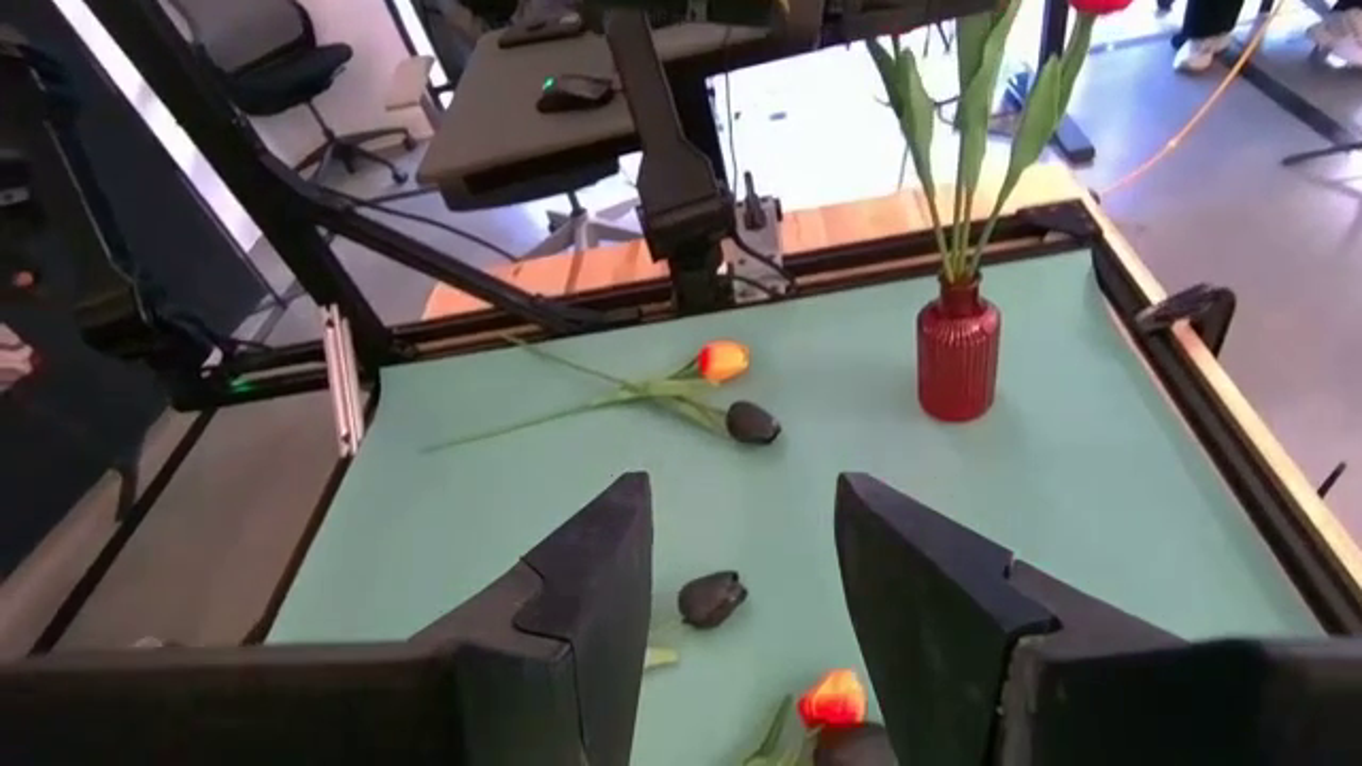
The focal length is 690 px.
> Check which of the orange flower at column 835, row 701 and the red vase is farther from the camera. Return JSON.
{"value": "red vase"}
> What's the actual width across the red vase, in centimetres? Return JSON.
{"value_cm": 5.5}
